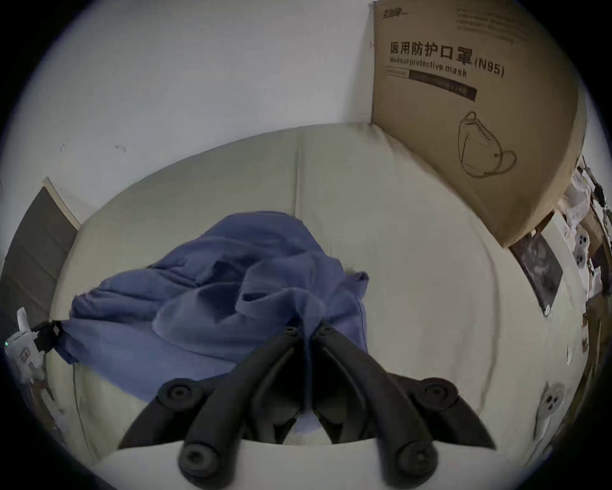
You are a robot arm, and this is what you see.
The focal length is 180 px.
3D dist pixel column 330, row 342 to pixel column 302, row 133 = 54 cm.
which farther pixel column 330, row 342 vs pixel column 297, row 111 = Pixel column 297, row 111.
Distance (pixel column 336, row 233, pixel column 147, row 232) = 36 cm.
